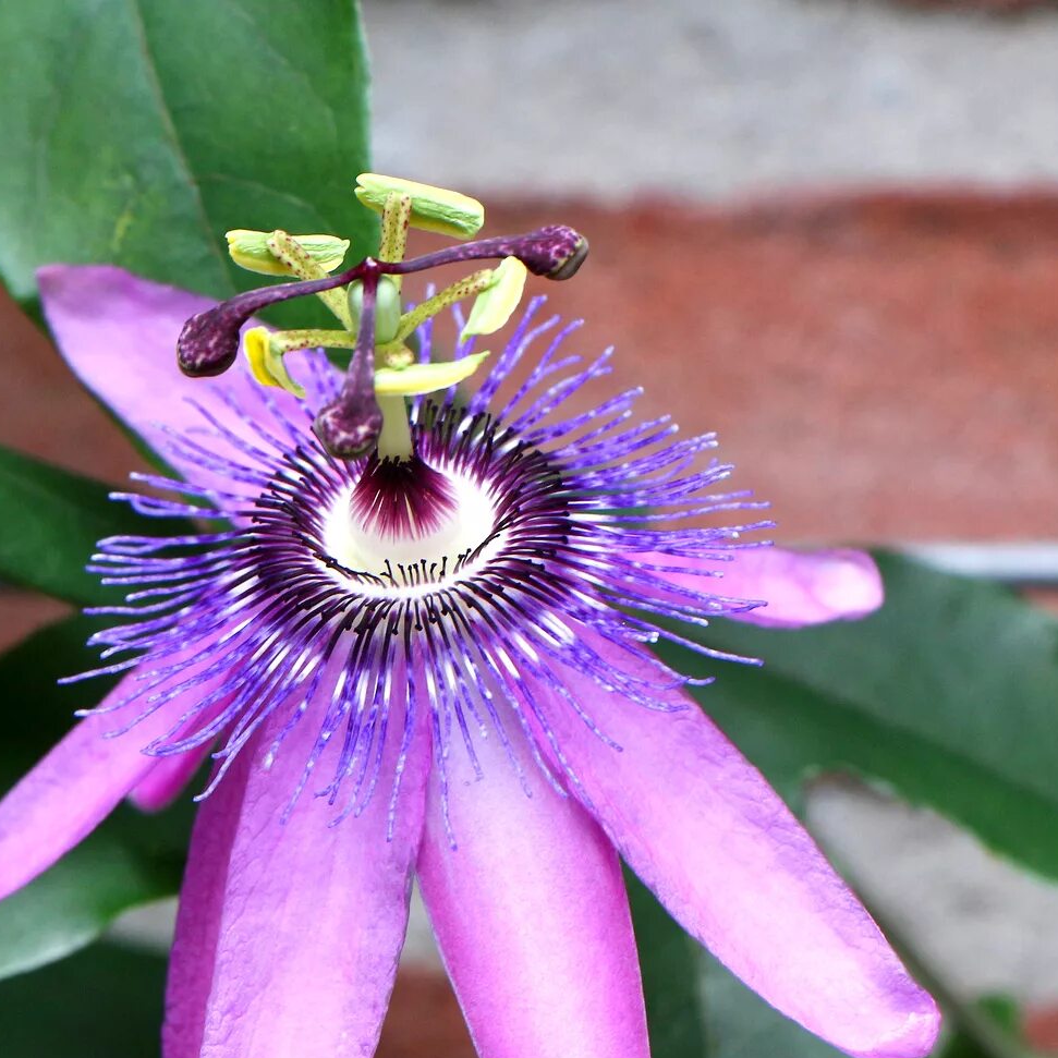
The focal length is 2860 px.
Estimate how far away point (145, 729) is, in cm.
21.1
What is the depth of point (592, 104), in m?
0.325
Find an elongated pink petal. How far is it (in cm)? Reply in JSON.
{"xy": [549, 993], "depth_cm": 19.7}
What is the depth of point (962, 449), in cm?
33.7
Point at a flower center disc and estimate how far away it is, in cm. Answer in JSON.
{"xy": [408, 530], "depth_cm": 22.4}
